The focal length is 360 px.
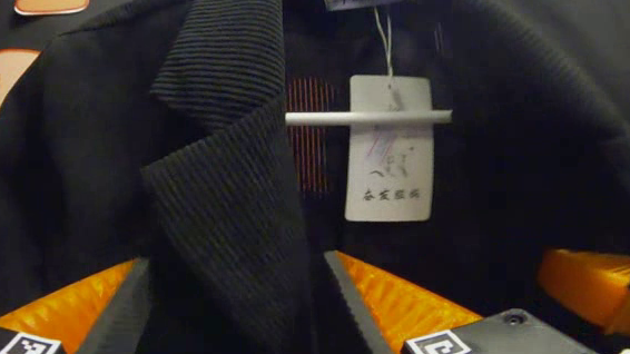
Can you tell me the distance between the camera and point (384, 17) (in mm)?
196

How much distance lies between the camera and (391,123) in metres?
0.190

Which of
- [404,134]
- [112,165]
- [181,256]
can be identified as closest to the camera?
[181,256]

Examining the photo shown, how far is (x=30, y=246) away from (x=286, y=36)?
0.219 metres

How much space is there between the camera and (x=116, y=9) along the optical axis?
180 millimetres

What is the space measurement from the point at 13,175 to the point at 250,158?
15.9 cm

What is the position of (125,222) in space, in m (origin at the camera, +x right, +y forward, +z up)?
(-0.095, 0.164, -0.031)

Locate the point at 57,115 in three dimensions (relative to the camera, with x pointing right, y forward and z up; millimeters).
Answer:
(-145, 161, 33)

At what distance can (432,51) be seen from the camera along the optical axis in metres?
0.193

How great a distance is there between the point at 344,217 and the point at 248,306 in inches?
3.24

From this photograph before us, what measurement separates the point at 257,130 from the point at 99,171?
90mm

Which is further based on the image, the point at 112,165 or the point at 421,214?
the point at 421,214

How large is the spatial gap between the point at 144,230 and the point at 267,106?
95 millimetres

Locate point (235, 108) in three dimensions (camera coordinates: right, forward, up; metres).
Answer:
(-0.034, 0.149, 0.034)

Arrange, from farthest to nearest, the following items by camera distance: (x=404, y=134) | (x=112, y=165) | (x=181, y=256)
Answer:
(x=404, y=134)
(x=112, y=165)
(x=181, y=256)

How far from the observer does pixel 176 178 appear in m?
0.141

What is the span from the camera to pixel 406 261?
210mm

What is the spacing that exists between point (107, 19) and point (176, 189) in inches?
5.69

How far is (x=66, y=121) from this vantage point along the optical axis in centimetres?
16.1

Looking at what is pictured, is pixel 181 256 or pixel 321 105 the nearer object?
pixel 181 256

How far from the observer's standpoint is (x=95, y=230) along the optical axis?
161mm

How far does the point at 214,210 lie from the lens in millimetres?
142
